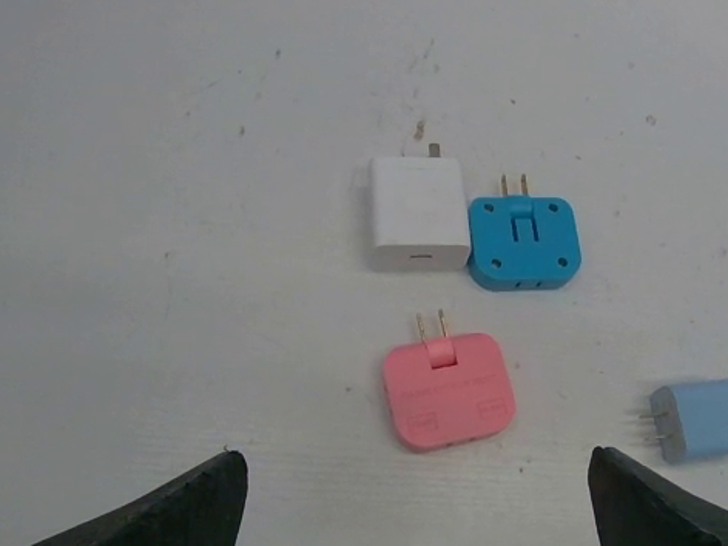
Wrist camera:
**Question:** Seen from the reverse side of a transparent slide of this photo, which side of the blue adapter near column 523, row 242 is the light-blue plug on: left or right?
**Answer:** Left.

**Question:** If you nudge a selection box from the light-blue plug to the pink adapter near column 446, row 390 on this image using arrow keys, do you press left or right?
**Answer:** Left.

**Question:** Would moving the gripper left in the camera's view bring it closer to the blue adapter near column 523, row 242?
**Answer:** No.

